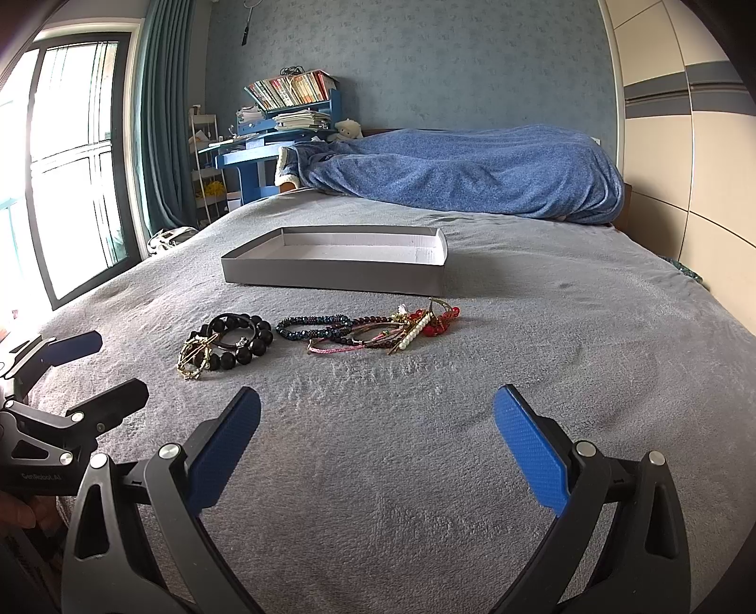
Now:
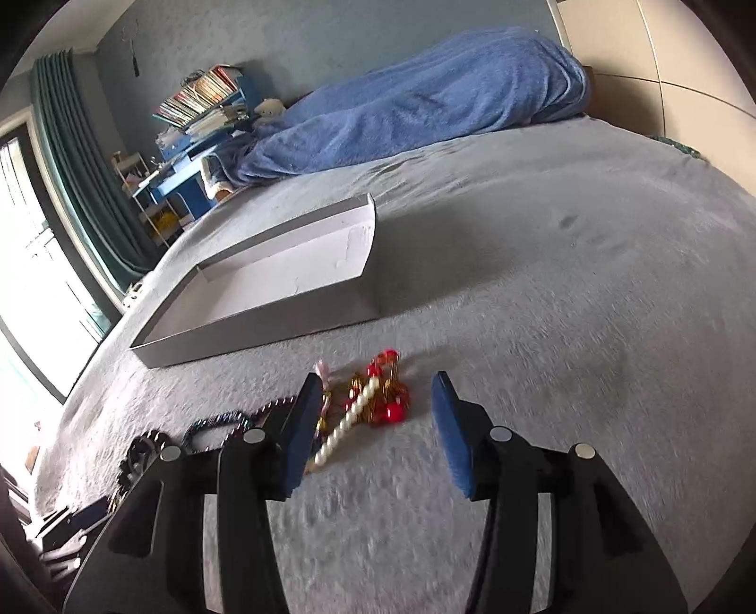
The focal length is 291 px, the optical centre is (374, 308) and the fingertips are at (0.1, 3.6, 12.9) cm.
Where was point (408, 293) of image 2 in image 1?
[459, 291]
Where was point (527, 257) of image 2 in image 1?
[535, 294]
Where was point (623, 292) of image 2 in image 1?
[588, 324]
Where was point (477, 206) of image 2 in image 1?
[509, 263]
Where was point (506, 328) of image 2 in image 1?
[516, 318]
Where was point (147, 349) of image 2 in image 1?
[237, 263]
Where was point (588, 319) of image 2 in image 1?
[563, 327]
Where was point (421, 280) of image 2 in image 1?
[467, 287]
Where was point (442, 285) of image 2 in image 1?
[481, 292]
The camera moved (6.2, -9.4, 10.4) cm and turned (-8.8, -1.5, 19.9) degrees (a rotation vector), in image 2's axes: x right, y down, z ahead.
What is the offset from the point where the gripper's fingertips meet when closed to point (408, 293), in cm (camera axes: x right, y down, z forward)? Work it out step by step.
In image 1: (459, 291)
Lens distortion: small
With the camera's turn undone = (459, 291) rotated by (8.8, 1.5, -19.9) degrees = (451, 215)
Parallax in y = 215 − 293 = -78 px
Pixels from centre = 215 − 308 = -93 px
Depth = (focal length × move down − pixels from centre × move ahead) ÷ parallax = (291 × (-9.4) − (-93) × 10.4) ÷ (-78) = (-2735.4 − (-967.2)) ÷ (-78) = -1768.2 ÷ (-78) = 22.7 cm
Right of the camera = (x − centre x) × depth ÷ focal length = (408 − 374) × 22.7 ÷ 291 = 2.7 cm
Down from the camera = (y − centre y) × depth ÷ focal length = (293 − 308) × 22.7 ÷ 291 = -1.2 cm
Offset = (right, down, depth) − fingertips = (2.7, -1.2, 22.7) − (0.1, 3.6, 12.9) = (2.6, -4.8, 9.8) cm
Between the fingers? no
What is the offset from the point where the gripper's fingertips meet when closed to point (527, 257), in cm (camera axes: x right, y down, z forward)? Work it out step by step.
In image 1: (535, 294)
Lens distortion: too large to triangulate
Depth by eye ≈ 20.5 cm
Right of the camera ≈ 12.1 cm
Down from the camera ≈ -4.1 cm
Offset = (right, down, depth) − fingertips = (12.1, -4.1, 20.5) − (0.1, 3.6, 12.9) = (12.0, -7.7, 7.6) cm
Between the fingers? no
